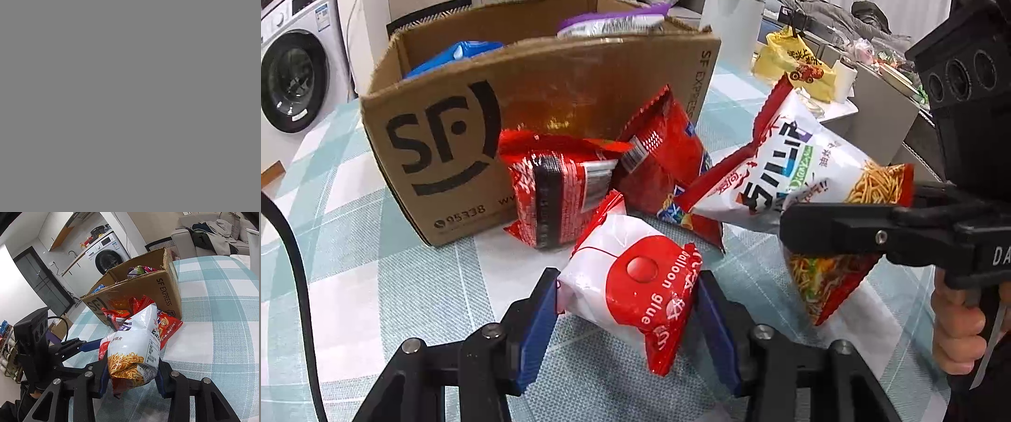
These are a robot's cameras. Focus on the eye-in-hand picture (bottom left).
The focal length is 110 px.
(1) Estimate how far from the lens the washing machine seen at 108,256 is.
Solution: 1.47m
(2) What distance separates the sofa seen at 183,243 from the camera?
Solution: 0.87m
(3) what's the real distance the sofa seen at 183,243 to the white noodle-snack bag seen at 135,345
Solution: 1.26m
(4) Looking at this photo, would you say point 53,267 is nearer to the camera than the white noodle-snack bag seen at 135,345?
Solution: no
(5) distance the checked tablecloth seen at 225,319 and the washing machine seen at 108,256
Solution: 1.70m
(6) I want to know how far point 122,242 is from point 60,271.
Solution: 1.80m
